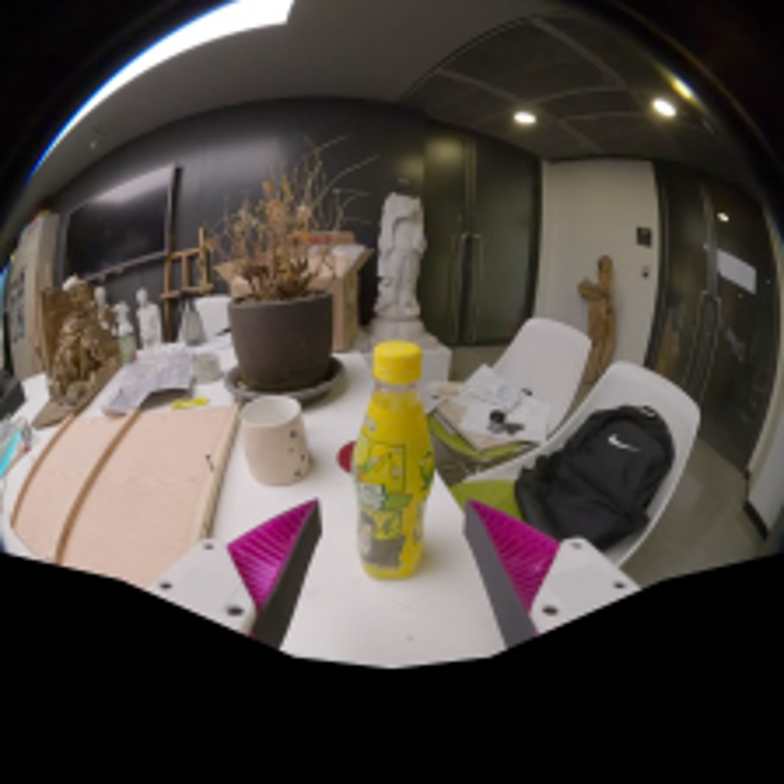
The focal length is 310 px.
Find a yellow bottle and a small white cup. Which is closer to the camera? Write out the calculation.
Yellow bottle: pixel (393, 467), depth ≈ 20.4 cm
Small white cup: pixel (274, 432), depth ≈ 34.9 cm
Depths: 20.4 < 34.9
Closer to the camera: yellow bottle
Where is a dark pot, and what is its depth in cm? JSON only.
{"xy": [281, 348], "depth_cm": 53.6}
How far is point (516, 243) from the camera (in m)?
3.224
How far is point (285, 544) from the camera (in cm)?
11.0
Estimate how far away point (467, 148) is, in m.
2.522
